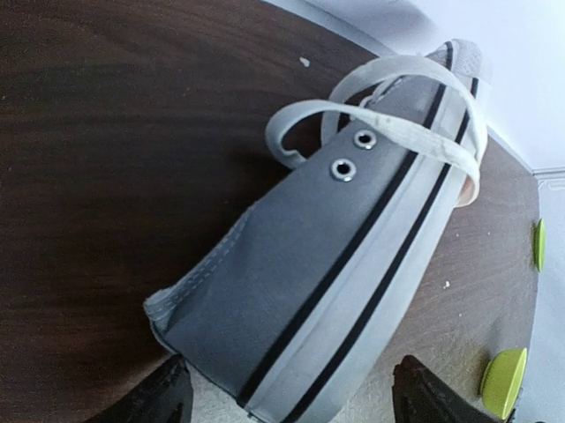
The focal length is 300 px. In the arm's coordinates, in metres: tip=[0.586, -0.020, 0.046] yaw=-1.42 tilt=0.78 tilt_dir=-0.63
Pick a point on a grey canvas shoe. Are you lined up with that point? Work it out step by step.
Grey canvas shoe: pixel (285, 316)
Spot straight below the gripper: (249, 348)
Offset right in the picture: about -0.015 m (measured parallel to the ground, though from here the point appears right of the landing spot)
Offset up in the picture: about 0.027 m
Picture right, in the arm's axes = (cos(yaw), sin(yaw)) = (cos(-1.42), sin(-1.42)) = (0.150, -0.989)
Picture up, in the arm's axes = (-sin(yaw), cos(yaw)) = (0.989, 0.150)
Move = offset right * picture right + offset up * picture up = -0.015 * (0.150, -0.989) + 0.027 * (0.989, 0.150) = (0.024, 0.019) m
New position = tip + move = (0.586, -0.020) + (0.024, 0.019) = (0.610, -0.001) m
Distance to move = sqrt(0.024^2 + 0.019^2) = 0.031 m
Lined up (within 0.02 m)? 0.031 >= 0.02, so no
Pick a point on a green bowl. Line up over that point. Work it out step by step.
Green bowl: pixel (503, 376)
Spot straight below the gripper: (249, 348)
Offset right in the picture: about 0.362 m
Offset up in the picture: about -0.138 m
Picture right, in the arm's axes = (cos(yaw), sin(yaw)) = (cos(-1.42), sin(-1.42)) = (0.150, -0.989)
Picture up, in the arm's axes = (-sin(yaw), cos(yaw)) = (0.989, 0.150)
Move = offset right * picture right + offset up * picture up = 0.362 * (0.150, -0.989) + (-0.138) * (0.989, 0.150) = (-0.082, -0.379) m
New position = tip + move = (0.586, -0.020) + (-0.082, -0.379) = (0.504, -0.399) m
Distance to move = sqrt((-0.082)^2 + (-0.379)^2) = 0.388 m
Lined up already (within 0.02 m)? 0.388 >= 0.02, so no
